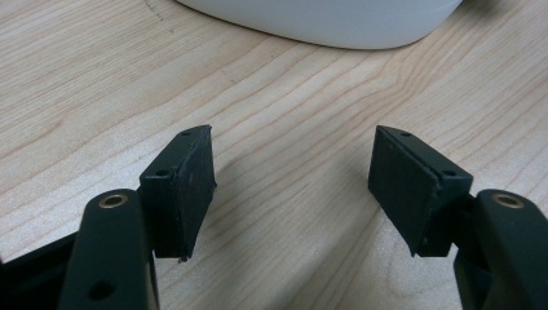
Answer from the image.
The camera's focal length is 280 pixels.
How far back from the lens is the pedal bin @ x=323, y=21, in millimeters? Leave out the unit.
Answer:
123
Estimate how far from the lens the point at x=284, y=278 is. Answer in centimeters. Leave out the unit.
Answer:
9.3
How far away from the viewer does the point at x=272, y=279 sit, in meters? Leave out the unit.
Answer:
0.092
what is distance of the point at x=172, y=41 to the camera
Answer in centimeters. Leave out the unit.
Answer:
13.7
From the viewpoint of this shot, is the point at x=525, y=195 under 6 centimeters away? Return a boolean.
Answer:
false
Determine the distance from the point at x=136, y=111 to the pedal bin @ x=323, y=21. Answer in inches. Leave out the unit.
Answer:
3.6
